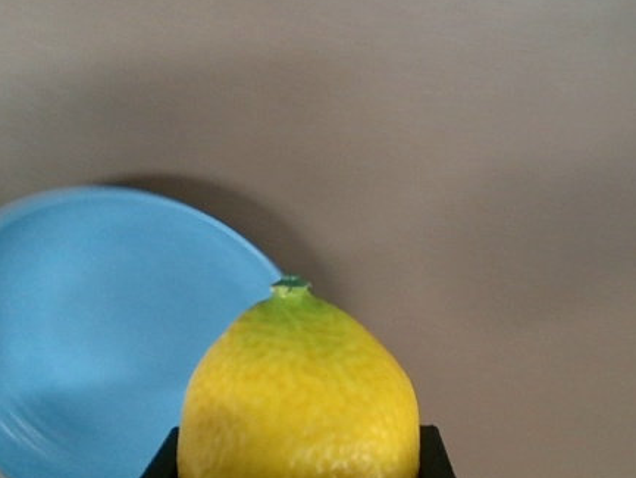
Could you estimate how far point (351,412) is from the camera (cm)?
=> 12.2 centimetres
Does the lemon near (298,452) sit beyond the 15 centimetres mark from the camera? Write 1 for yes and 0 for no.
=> 0
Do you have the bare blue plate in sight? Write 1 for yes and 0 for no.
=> 1
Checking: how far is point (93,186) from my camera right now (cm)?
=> 29.5 centimetres
